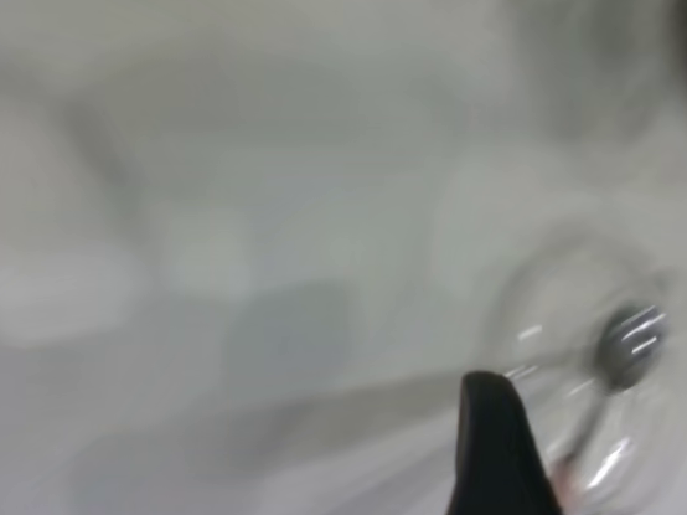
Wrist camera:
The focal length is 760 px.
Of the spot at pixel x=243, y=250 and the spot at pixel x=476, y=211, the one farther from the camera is the spot at pixel x=476, y=211.
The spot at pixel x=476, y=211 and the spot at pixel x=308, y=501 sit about 4 in from each other.
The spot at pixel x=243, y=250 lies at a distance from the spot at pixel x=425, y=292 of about 2 in.
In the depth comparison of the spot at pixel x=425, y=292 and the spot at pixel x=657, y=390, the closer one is the spot at pixel x=425, y=292.
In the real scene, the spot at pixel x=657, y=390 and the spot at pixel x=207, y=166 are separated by 8 in, point to point.
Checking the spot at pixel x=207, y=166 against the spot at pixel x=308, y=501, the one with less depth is the spot at pixel x=207, y=166.
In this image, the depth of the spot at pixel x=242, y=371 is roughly 7 in.
